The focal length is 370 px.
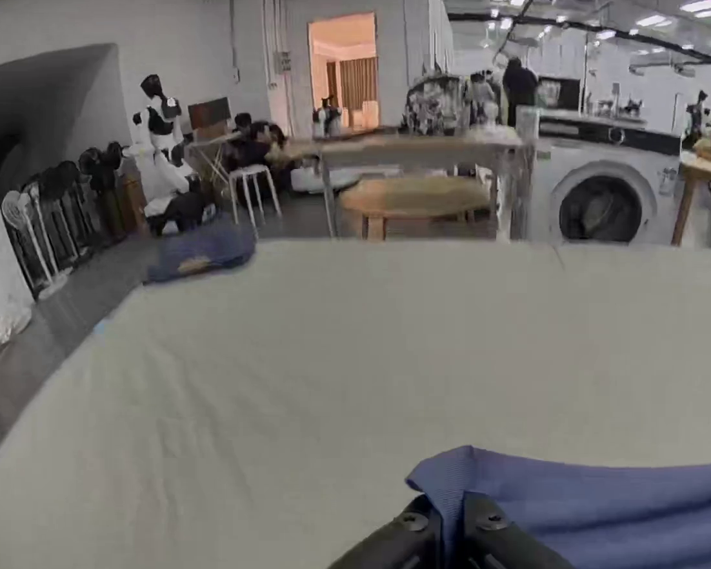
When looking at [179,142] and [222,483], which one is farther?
[179,142]

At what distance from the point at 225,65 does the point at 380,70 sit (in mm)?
2460

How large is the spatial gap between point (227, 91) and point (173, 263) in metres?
5.649

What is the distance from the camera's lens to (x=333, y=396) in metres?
0.457

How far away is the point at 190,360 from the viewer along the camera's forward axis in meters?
0.564

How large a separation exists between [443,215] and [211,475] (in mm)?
1329

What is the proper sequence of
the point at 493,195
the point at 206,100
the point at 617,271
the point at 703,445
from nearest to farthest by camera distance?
the point at 703,445 → the point at 617,271 → the point at 493,195 → the point at 206,100

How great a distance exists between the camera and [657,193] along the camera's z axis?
3.402ft

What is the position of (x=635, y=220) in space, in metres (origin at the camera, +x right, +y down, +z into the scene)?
(1.062, -0.291, 1.135)

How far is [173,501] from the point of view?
34.4 cm

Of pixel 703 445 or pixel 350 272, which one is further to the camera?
pixel 350 272

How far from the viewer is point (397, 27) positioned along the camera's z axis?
195.98 inches

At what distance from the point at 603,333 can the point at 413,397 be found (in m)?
0.326

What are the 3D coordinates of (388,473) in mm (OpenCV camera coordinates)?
(27, 195, 346)

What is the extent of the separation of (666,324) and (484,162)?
1058 mm

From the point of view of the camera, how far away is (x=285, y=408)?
17.65 inches

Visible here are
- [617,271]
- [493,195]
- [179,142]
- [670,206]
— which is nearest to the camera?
[617,271]

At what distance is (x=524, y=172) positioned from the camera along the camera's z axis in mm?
1232

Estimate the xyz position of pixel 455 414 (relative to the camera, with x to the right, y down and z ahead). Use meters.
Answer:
(0.114, 0.153, 0.401)

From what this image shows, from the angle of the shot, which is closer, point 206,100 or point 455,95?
point 455,95

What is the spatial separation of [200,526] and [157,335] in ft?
1.367

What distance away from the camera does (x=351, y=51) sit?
5.459 metres

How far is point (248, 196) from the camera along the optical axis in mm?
3083
